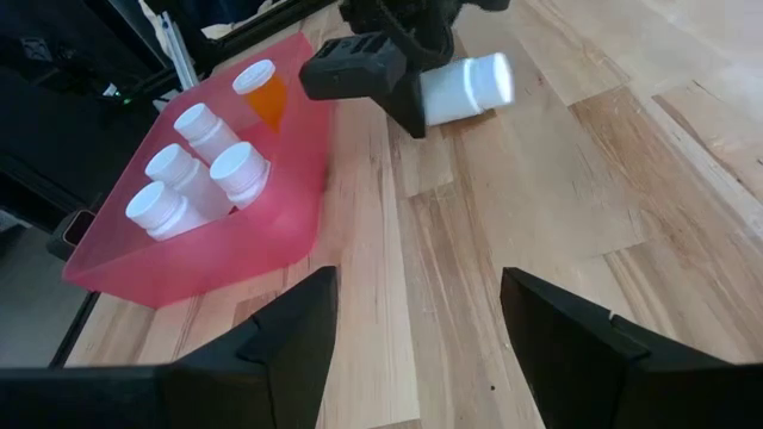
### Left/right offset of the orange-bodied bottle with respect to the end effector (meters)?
Left by 0.135 meters.

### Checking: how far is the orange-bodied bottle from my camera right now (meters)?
About 0.364 meters.

